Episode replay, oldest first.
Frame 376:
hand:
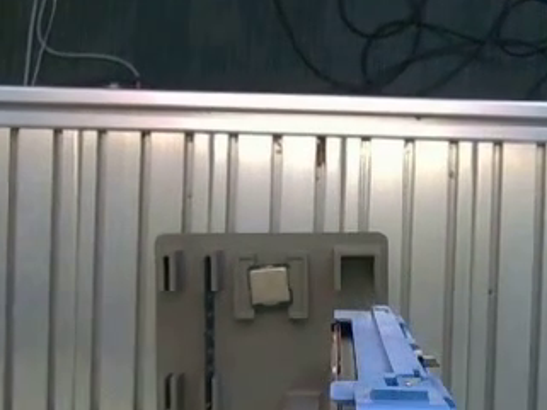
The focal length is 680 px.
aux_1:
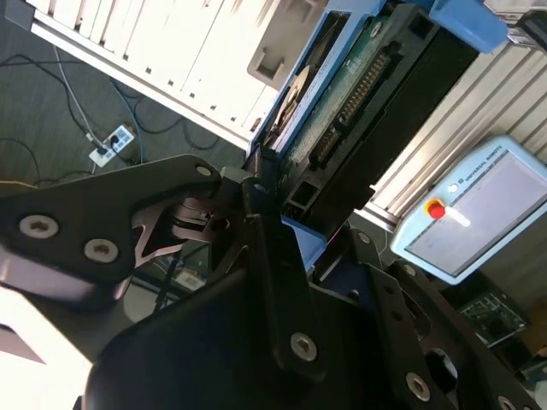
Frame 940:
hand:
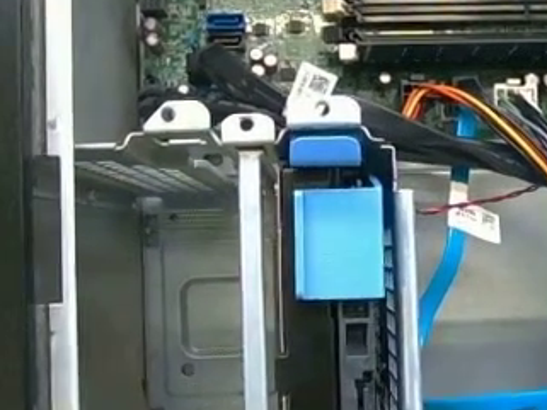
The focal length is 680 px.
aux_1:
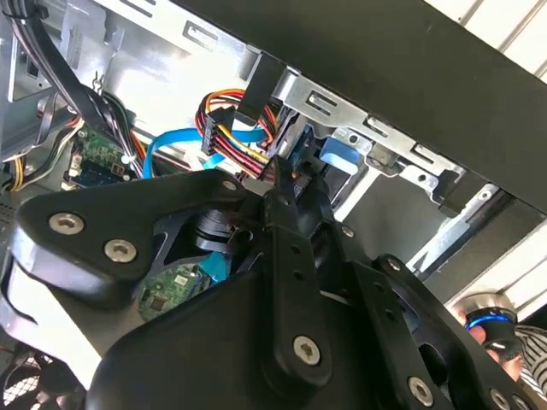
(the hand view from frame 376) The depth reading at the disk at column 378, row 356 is 16.1 centimeters.
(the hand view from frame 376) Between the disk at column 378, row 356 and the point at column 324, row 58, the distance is 134.0 centimeters.
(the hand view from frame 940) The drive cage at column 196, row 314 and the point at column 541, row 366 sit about 16.3 centimeters from each other.
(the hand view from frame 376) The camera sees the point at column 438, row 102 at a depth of 60.2 centimeters.
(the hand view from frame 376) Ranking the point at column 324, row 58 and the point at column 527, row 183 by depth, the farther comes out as the point at column 324, row 58.
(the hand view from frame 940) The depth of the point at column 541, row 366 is 30.6 centimeters.
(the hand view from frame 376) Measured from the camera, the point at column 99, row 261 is 63.0 centimeters away.
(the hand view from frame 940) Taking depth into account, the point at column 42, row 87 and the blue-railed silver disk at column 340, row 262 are 7.6 centimeters apart.
